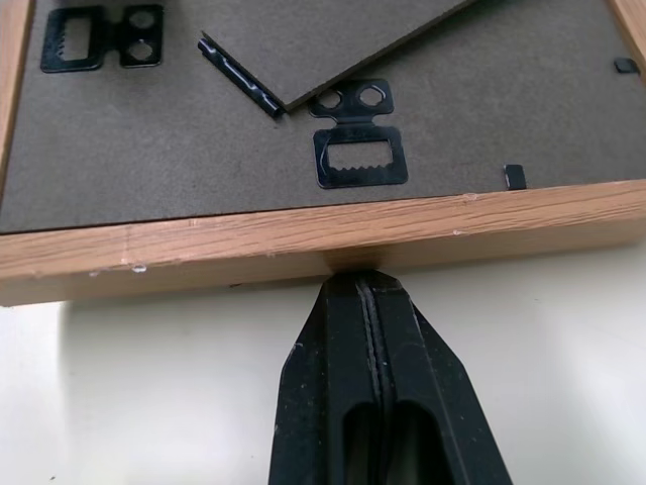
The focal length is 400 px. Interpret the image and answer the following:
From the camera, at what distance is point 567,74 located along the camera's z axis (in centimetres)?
10.6

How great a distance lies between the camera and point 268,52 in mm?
98

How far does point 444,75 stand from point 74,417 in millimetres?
126

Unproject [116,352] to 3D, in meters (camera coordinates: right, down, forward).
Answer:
(-0.052, 0.028, 0.101)

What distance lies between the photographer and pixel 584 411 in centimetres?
9.8

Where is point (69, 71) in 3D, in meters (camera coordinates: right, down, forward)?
(-0.062, -0.043, 0.098)

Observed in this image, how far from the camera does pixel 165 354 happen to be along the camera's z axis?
0.10 metres

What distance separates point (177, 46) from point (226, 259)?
62 mm

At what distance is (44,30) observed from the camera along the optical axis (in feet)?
0.34

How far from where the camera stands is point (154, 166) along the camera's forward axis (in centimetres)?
8.8

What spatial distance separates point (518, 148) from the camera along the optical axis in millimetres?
96

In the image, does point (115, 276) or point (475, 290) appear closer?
point (115, 276)

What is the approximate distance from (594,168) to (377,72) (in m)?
0.06

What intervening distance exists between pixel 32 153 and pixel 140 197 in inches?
1.17

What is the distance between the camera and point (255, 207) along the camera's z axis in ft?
0.28

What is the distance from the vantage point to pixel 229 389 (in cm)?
9.8

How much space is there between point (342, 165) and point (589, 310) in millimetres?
80

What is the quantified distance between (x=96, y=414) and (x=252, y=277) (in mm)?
53

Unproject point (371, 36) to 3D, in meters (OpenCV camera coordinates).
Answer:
(0.014, -0.052, 0.101)
